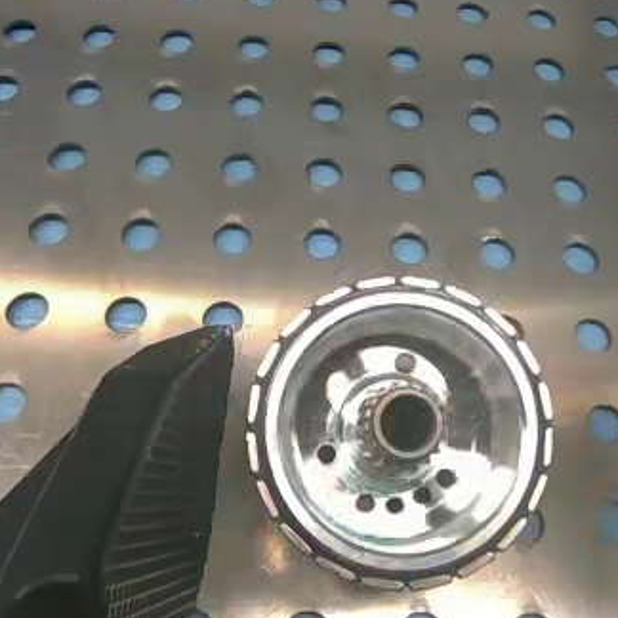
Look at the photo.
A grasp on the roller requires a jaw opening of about 4.3 cm.
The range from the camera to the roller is 10.6 cm.
